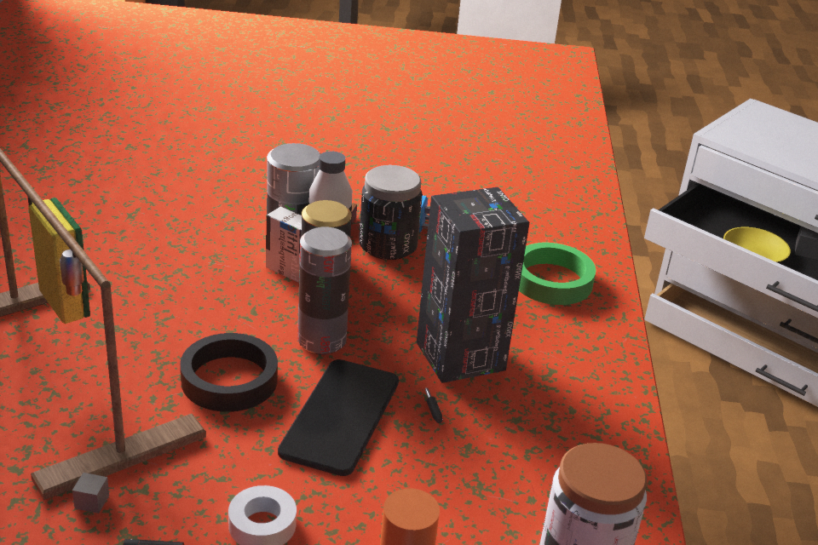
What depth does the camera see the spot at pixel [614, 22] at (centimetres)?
464.5 cm

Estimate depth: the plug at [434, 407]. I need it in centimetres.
112.0 cm

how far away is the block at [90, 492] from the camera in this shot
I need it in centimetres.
97.1 cm

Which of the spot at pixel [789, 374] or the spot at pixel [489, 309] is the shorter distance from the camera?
the spot at pixel [489, 309]

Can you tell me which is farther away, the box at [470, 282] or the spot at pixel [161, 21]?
the spot at pixel [161, 21]

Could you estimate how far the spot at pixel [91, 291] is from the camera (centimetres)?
125.5 cm

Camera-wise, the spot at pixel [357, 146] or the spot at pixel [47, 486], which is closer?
the spot at pixel [47, 486]

